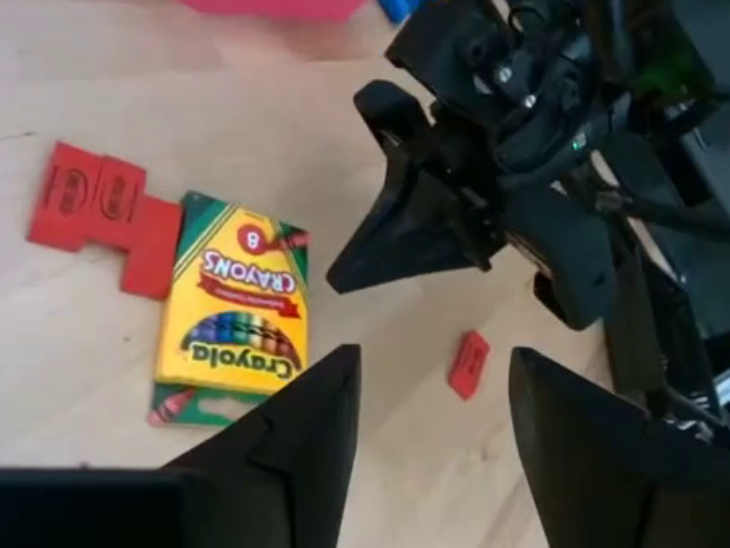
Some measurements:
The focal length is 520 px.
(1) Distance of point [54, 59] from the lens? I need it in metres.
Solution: Close to 0.262 metres.
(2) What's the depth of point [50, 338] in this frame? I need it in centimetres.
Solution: That's 21.1 centimetres.
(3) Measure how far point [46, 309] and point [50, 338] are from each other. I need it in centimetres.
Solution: I'd say 1.3 centimetres.
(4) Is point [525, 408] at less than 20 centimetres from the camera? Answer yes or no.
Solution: yes
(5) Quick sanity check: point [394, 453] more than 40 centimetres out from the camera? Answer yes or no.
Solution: no
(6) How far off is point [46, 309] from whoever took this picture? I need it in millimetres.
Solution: It's roughly 214 millimetres from the lens.
